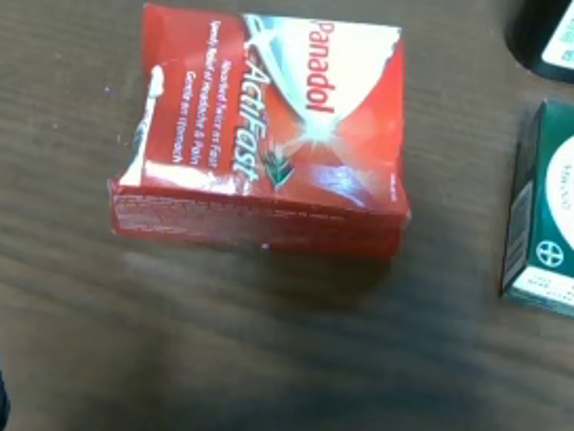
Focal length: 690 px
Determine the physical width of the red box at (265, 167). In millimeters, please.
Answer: Best guess: 76 millimeters.
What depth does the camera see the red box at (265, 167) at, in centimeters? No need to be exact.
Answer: About 19 centimeters.
